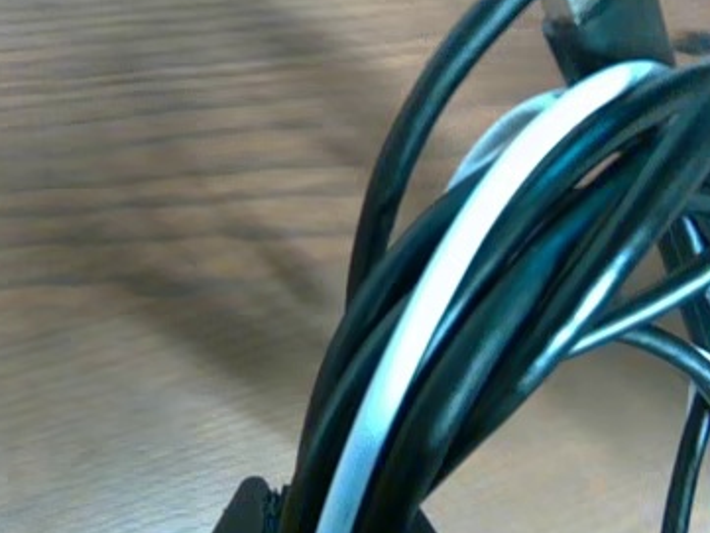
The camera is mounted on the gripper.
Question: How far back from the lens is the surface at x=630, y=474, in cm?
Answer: 28.1cm.

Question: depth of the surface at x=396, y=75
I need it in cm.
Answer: 29.3cm.

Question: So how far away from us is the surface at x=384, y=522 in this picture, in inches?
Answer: 2.8in.

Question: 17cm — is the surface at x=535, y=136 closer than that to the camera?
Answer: Yes.

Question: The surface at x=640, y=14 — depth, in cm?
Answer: 9.0cm.

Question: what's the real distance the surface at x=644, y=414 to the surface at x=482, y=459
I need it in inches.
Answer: 3.3in.

